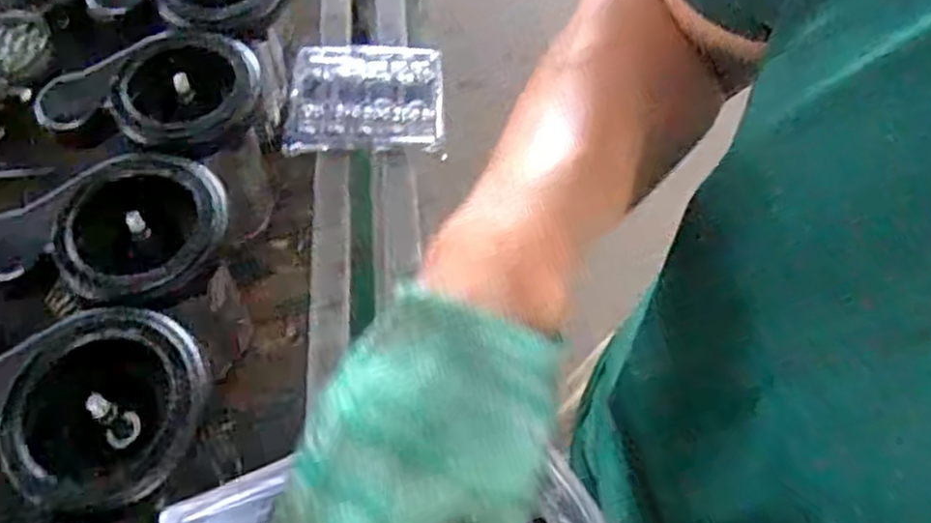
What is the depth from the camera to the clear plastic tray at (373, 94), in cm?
80.1
